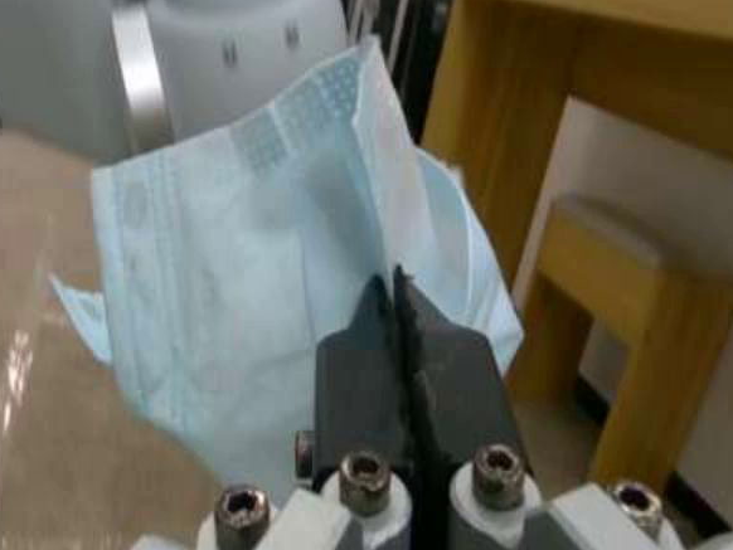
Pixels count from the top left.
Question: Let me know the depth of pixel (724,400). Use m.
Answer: about 1.289 metres

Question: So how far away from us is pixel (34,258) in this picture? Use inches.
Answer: about 56.8 inches

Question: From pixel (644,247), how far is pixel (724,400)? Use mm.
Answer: about 302 millimetres

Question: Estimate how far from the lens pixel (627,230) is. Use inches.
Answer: about 51.7 inches

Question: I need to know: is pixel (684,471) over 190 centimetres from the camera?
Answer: no

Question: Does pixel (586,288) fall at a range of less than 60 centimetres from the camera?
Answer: no

